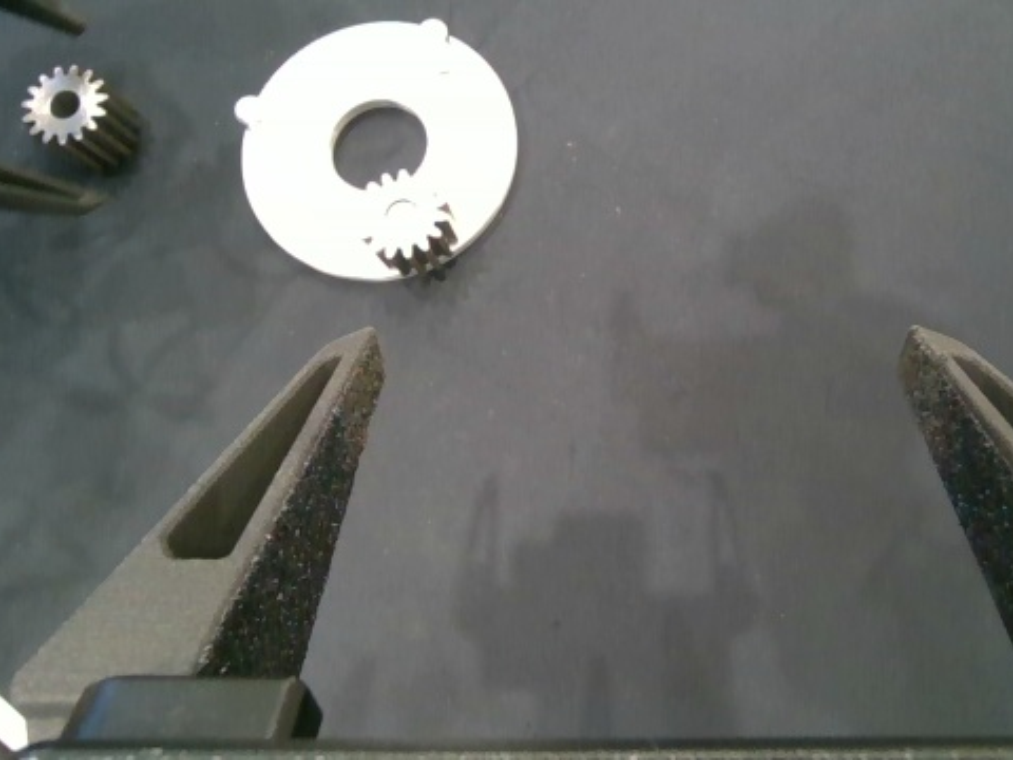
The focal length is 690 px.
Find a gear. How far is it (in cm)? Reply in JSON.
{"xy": [77, 115], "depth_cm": 33.3}
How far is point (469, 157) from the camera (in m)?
0.343
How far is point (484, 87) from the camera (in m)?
0.350
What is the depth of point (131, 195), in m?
0.353
